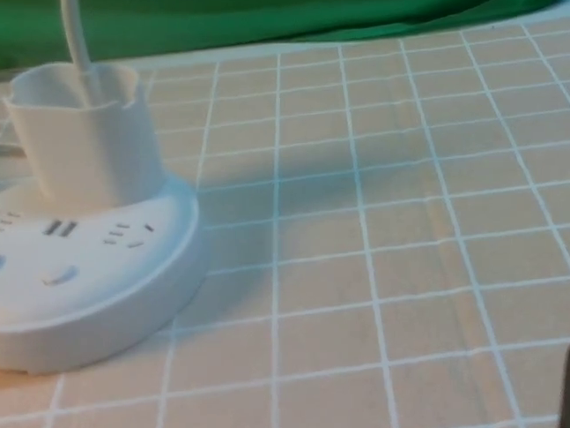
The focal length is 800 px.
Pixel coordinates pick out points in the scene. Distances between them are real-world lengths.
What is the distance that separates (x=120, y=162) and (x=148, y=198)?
2.4 centimetres

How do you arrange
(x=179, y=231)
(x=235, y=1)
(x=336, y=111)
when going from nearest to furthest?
1. (x=179, y=231)
2. (x=336, y=111)
3. (x=235, y=1)

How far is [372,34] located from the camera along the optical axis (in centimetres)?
59.5

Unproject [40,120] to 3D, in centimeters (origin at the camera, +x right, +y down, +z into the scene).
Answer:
(-11.4, -4.4, 39.2)

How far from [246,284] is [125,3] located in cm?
31.1

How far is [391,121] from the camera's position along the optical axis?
49.2 centimetres

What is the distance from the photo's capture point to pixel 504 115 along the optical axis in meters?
0.48

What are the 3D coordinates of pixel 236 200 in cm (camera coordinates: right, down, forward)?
(-2.7, -0.7, 45.0)

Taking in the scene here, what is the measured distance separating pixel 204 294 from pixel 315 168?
112 millimetres

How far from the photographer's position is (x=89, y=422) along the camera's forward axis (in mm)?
342

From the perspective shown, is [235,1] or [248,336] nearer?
[248,336]

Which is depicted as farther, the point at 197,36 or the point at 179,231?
the point at 197,36

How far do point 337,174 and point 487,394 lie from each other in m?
0.18

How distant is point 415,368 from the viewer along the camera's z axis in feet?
1.08

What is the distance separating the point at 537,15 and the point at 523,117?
0.15 m

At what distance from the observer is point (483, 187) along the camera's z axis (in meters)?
0.42

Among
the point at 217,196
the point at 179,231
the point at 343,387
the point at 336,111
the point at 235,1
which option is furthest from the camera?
the point at 235,1

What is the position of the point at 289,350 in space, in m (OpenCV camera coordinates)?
(0.002, 0.059, 0.352)

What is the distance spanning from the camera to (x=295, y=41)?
2.003 feet

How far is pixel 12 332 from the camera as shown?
1.165 feet

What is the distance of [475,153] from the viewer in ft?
1.47

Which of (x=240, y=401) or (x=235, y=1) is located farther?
(x=235, y=1)

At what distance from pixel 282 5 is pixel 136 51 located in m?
0.12
